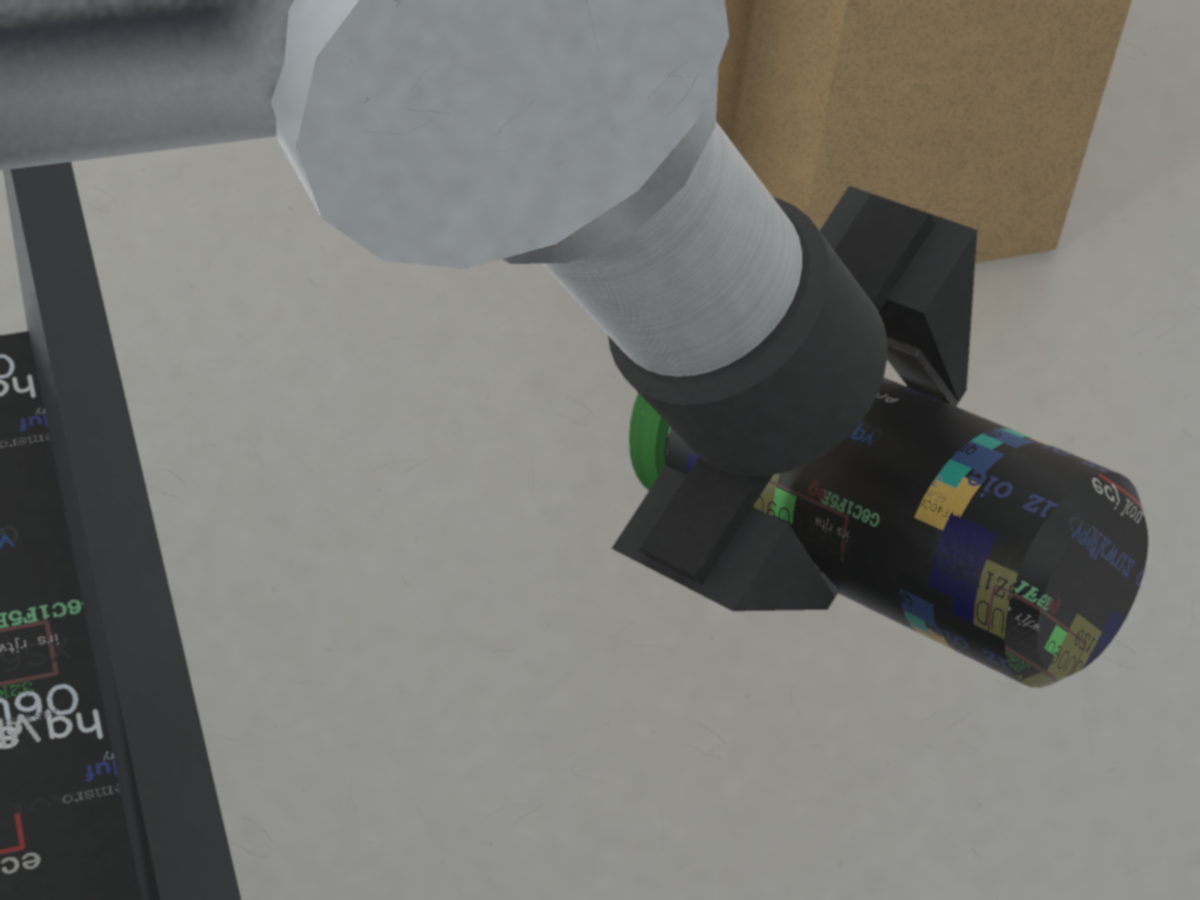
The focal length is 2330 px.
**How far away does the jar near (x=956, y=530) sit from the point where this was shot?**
0.620 m

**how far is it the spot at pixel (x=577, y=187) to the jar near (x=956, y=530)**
0.188 m

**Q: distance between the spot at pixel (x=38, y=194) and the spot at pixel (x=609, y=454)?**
1.228 m

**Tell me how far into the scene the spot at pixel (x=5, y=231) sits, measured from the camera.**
2.103 m

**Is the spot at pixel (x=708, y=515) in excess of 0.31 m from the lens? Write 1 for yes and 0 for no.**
1

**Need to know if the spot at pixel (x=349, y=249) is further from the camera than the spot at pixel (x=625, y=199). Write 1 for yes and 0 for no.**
1

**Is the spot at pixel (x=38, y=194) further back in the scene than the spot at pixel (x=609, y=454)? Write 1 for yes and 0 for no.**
0

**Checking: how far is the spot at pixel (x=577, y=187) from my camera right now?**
0.479 m

